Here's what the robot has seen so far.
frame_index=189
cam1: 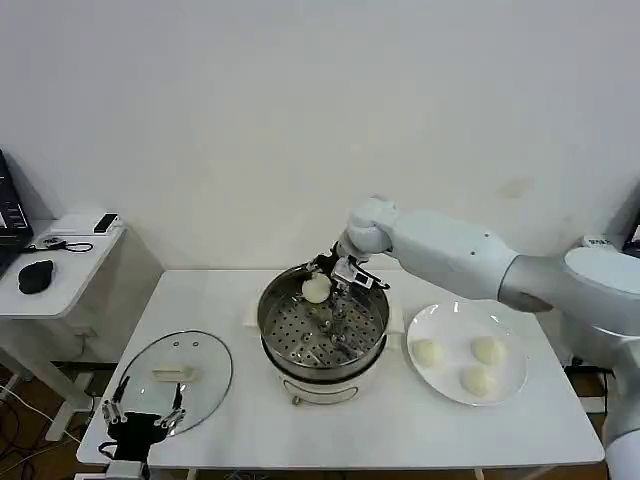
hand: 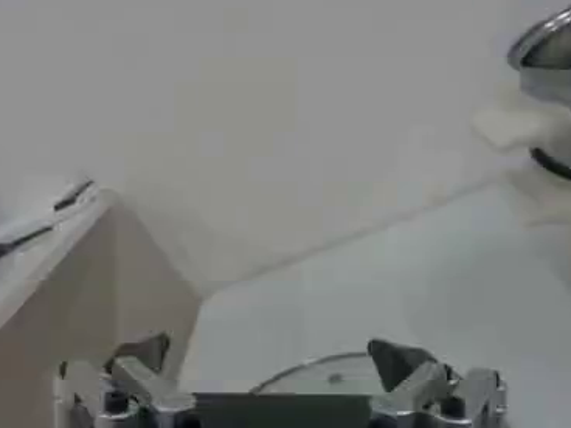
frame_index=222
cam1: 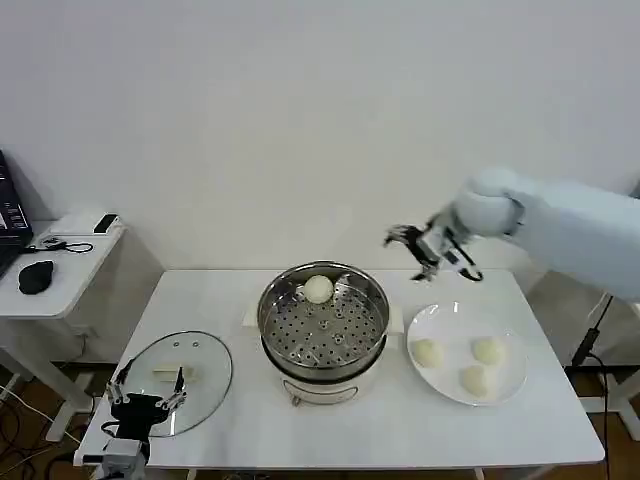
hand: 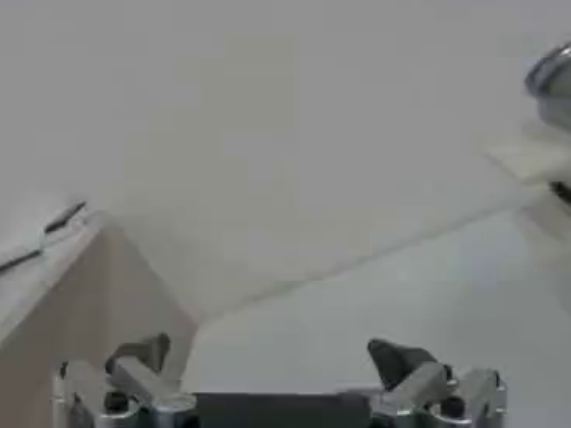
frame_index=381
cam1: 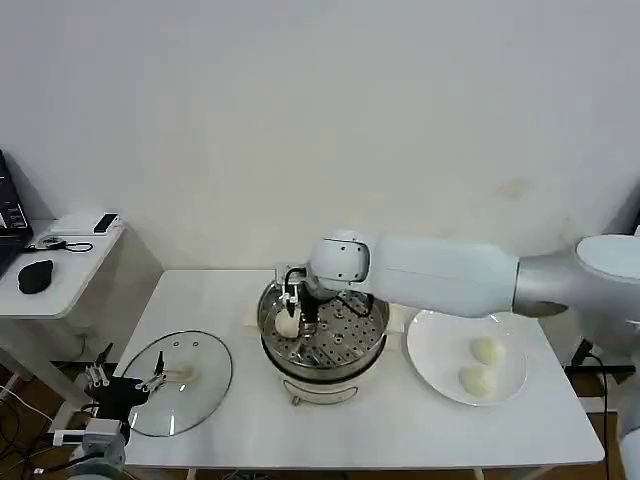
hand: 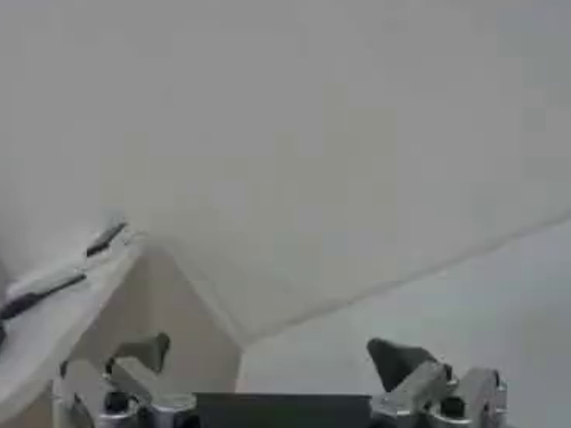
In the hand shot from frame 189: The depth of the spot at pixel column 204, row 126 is 705 millimeters.
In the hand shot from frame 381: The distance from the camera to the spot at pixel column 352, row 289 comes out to 710 millimeters.
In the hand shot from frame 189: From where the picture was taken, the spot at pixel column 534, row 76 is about 350 millimeters away.
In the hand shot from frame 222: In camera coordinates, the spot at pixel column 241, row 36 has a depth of 635 millimeters.
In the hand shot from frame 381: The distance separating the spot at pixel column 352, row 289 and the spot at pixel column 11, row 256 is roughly 495 millimeters.
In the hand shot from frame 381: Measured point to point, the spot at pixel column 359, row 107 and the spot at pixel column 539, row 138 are 217 millimeters apart.
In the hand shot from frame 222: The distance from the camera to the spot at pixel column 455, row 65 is 644 millimeters.
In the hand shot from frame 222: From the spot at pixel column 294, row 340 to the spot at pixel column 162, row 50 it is 399 millimeters.
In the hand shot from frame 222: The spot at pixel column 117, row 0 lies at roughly 622 millimeters from the camera.
